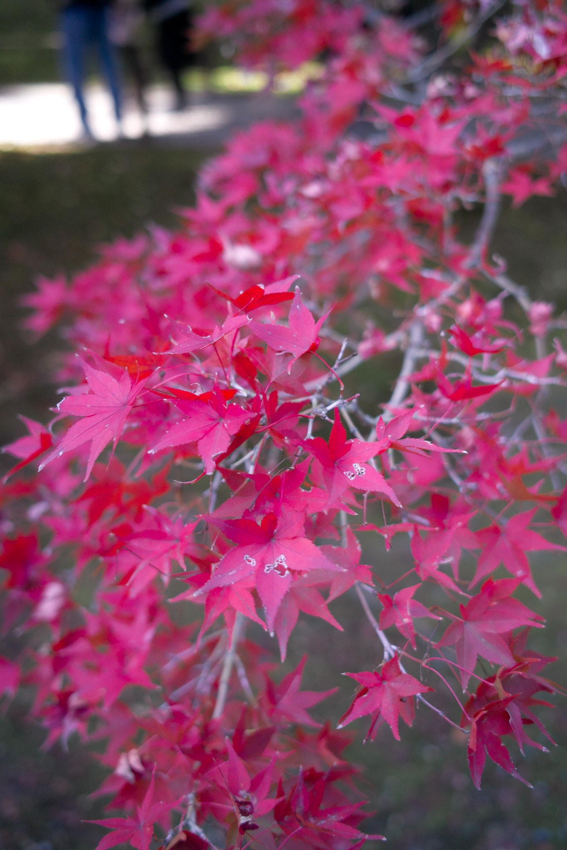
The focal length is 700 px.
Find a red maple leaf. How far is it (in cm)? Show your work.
Location: (267, 557)
Opposite edges: (196, 594), (318, 548)
Apparent size = √((318 - 196)² + (594 - 548)²) = 130 px
Physical size ≈ 5.7 cm
Distance from the camera = focal length · physical size / apparent size = 700 · 5.7 / 130 = 30.7 cm
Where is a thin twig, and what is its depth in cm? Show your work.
Location: (228, 667)
Opposite edges: (216, 719), (239, 611)
Apparent size = √((239 - 216)² + (719 - 611)²) = 110 px
Physical size ≈ 6.6 cm
Distance from the camera = focal length · physical size / apparent size = 700 · 6.6 / 110 = 42.0 cm
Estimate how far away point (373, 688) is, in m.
0.326
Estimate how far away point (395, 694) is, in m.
0.324
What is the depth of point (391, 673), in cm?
32.7
